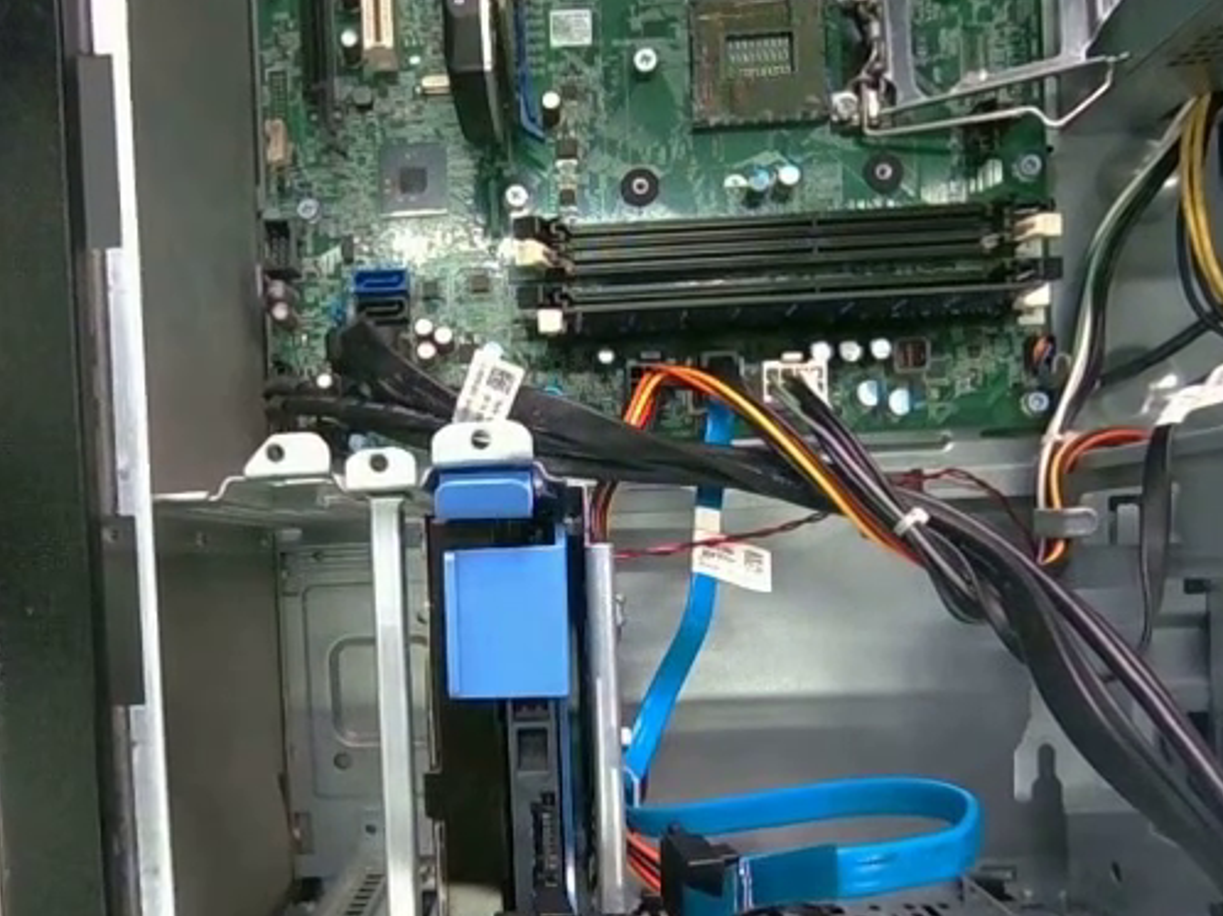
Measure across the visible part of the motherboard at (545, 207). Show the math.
Real span ≈ 24.0 cm
Edges: (264, 207), (1047, 207)
Span in pixels = 1047 − 264 = 783 px
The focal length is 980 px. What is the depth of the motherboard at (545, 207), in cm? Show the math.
Depth = focal length × real span / span in pixels = 980 × 24.0 / 783 = 30.0 cm
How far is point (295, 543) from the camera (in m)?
0.327
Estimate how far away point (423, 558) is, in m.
0.174
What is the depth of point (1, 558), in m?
0.157
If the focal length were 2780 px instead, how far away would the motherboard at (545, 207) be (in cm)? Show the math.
Depth = focal length × real span / span in pixels = 2780 × 24.0 / 783 = 85.2 cm
